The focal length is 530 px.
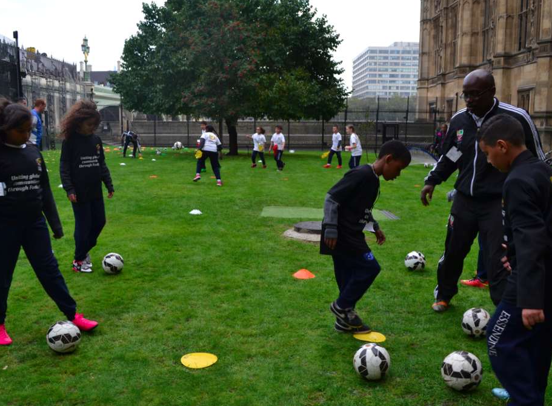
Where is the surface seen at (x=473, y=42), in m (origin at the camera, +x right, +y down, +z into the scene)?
(14.07, -11.46, 38.32)

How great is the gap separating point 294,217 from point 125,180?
840cm

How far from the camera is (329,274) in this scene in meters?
7.03

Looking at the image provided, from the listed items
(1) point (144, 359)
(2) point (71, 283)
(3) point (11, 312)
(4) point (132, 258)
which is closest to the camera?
(1) point (144, 359)

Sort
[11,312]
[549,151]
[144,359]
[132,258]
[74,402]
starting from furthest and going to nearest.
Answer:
[549,151], [132,258], [11,312], [144,359], [74,402]

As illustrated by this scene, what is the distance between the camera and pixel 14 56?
812 inches

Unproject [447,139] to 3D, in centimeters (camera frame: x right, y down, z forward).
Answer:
(174, -64, 543)

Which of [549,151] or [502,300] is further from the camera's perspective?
[549,151]

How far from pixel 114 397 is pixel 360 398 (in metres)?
1.77

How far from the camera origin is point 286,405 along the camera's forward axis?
3.71 metres

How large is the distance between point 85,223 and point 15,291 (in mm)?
1112

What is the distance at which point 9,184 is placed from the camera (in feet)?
14.6

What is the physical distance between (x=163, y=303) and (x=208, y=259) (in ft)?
6.46

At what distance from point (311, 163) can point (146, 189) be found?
1294 cm

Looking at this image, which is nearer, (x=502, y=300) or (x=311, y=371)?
(x=502, y=300)

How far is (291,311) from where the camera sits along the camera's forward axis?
559 centimetres

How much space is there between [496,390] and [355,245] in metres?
1.61

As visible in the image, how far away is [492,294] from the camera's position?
4732 millimetres

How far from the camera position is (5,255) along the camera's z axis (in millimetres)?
4544

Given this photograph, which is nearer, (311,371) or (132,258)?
(311,371)

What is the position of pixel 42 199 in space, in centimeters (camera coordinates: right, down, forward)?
(-212, -3, 481)

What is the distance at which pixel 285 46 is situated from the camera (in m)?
32.1

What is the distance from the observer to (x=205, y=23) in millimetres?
30068
